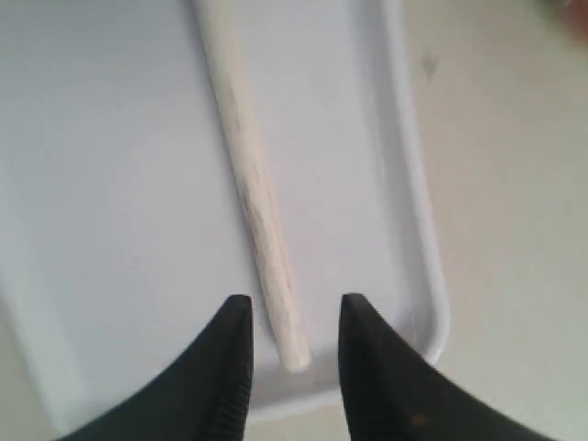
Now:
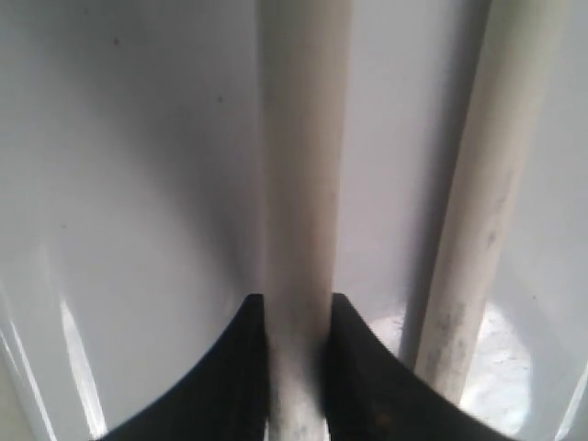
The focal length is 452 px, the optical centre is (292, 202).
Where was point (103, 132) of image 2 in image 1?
[48, 135]
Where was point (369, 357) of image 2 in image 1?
on the gripper
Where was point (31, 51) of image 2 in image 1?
[12, 101]
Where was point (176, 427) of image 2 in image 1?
on the gripper
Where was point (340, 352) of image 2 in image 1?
on the gripper
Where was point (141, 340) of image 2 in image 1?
[88, 269]
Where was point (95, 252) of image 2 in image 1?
[53, 208]
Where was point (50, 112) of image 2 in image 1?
[23, 129]
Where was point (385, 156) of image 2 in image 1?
[197, 116]
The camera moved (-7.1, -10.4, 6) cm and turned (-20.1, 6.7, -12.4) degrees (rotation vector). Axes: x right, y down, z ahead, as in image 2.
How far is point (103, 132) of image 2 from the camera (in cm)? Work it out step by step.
Same point in image 1: (48, 135)
Lens distortion: small
Corrected for the turn = (48, 135) rotated by (20.1, -6.7, 12.4) degrees = (-27, -131)
Disparity in y = -131 - 132 = -263 px
Pixels from centre = -131 - 202 = -333 px
Depth = (focal length * move down - pixels from centre * move ahead) / disparity = (452 * (-10.4) - (-333) * 6) / (-263) = (-4700.8 - (-1998)) / (-263) = -2702.8 / (-263) = 10.3 cm
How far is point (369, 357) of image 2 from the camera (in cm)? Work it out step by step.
Same point in image 1: it moves with the camera, so can't triangulate
Estimated depth ≈ 8.4 cm
